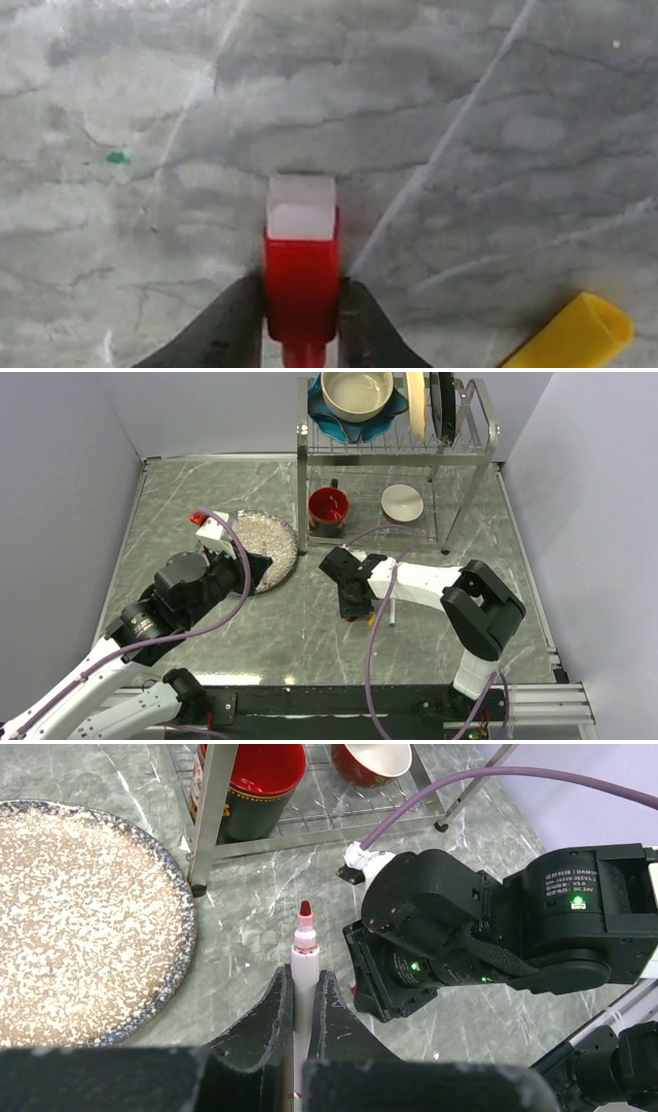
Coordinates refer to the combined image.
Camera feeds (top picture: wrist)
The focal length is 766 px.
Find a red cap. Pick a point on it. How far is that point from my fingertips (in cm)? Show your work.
Where the fingertips would meet: pixel (295, 299), depth ≈ 14.9 cm
Red cap: pixel (301, 268), depth ≈ 13.7 cm
Ahead = object depth - fingertip depth = 13.7 - 14.9 = -1.2 cm
Right of the fingertips ≈ 0.1 cm
Down from the fingertips ≈ -0.7 cm
Total distance = √(ahead² + right² + down²) = √((-1.2)² + 0.1² + (-0.7)²) = 1.4 cm
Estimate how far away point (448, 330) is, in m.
0.15
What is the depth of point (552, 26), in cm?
11.8
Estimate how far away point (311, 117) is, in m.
0.13
